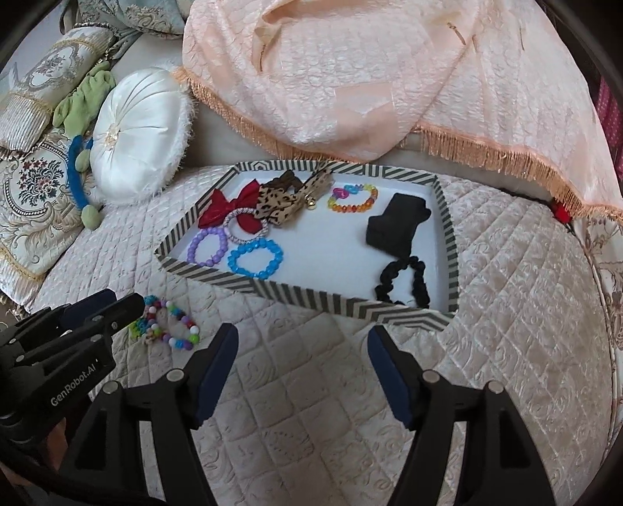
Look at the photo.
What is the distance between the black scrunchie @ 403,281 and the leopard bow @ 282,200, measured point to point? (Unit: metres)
Around 0.175 metres, point to point.
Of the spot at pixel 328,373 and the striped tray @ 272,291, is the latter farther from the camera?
Yes
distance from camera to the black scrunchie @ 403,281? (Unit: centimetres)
Around 22.3 centimetres.
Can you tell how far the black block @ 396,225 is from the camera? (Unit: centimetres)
Around 23.0 centimetres.
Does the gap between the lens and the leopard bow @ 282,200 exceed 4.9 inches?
Yes
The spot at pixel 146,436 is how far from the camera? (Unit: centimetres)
Looks like 14.5 centimetres.
